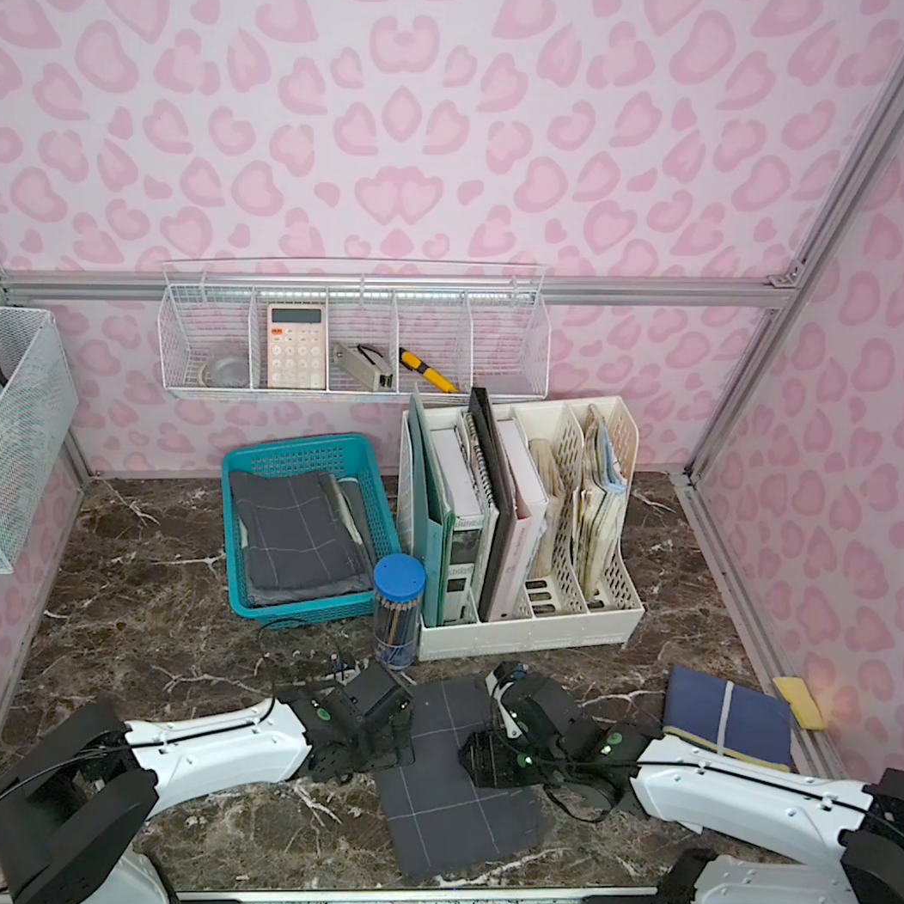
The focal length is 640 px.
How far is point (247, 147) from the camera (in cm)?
84.7
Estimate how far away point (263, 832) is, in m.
0.826
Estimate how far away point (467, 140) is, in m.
0.843
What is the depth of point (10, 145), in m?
0.832
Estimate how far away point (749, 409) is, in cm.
112.1
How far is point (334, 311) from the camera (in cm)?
98.4
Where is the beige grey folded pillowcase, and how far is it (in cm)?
(350, 492), 115.6 cm
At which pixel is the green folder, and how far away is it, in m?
(437, 524), 0.750 m
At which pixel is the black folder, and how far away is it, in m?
(498, 473), 0.803 m
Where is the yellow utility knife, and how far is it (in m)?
(413, 362), 1.002 m
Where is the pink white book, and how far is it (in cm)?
(524, 483), 88.3 cm
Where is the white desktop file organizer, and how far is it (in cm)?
(522, 519), 76.2 cm
